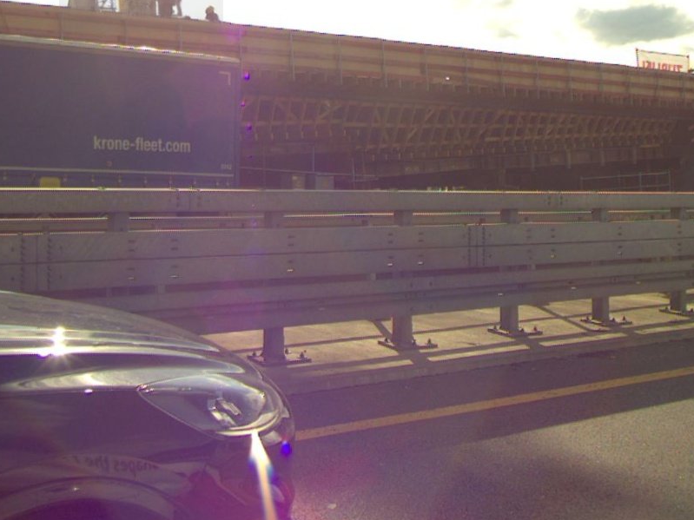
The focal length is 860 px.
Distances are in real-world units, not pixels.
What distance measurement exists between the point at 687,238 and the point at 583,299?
1.27m

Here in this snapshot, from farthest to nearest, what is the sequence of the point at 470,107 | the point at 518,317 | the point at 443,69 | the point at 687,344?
the point at 470,107
the point at 443,69
the point at 518,317
the point at 687,344

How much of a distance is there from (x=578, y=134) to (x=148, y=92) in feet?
83.1

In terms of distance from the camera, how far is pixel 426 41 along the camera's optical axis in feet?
95.0

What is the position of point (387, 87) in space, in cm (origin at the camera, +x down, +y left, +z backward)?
(-570, -137, -2926)

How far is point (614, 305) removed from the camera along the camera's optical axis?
9787 mm

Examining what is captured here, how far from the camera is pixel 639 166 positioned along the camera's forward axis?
38403 millimetres

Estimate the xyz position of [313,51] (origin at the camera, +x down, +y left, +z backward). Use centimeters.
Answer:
(-622, 102, -2619)

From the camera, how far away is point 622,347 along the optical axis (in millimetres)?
8022

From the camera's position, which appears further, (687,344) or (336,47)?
(336,47)

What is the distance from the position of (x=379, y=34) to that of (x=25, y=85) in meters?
14.9

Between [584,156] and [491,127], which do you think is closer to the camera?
[491,127]

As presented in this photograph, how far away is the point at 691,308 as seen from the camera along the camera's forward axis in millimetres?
9720

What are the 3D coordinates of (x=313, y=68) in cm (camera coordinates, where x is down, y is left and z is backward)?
(-577, 103, -2642)

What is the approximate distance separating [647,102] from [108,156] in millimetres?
28081

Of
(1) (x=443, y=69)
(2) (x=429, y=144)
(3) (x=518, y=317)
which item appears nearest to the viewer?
(3) (x=518, y=317)

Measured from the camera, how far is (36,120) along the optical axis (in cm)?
1547

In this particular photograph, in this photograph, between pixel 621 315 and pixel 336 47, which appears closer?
pixel 621 315

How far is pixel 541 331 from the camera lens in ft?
26.9

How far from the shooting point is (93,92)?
16.1m

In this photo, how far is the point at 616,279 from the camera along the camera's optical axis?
910cm

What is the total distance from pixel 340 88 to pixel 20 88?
1481 centimetres

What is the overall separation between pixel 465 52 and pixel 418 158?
4423 millimetres
